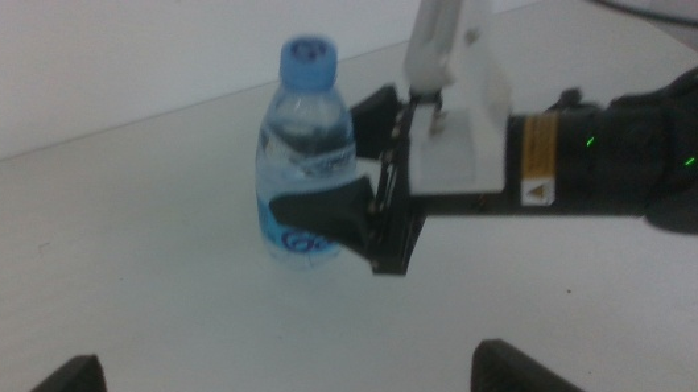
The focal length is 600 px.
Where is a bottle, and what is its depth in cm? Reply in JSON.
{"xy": [306, 140], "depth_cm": 34.5}
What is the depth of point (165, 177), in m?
0.547
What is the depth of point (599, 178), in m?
0.287
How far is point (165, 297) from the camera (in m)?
0.456
